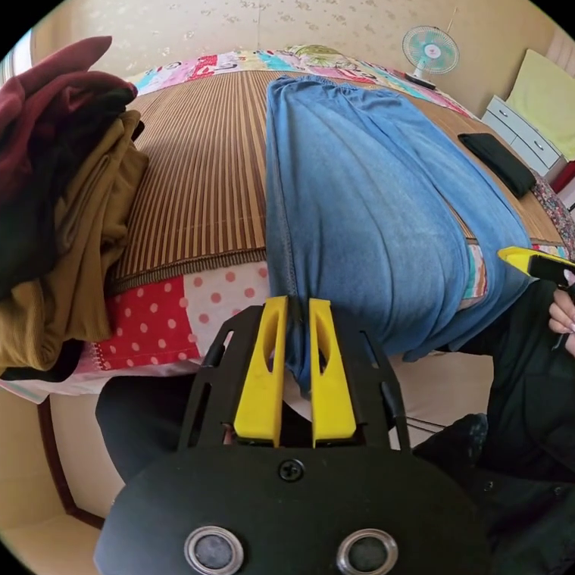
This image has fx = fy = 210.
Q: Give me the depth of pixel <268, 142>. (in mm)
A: 268
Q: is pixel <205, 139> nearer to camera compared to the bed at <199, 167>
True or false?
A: False.
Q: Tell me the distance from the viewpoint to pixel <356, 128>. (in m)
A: 0.315
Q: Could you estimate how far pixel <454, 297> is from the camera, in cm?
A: 21.5
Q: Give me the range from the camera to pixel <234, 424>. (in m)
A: 0.059
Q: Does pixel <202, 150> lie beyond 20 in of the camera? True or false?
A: False.
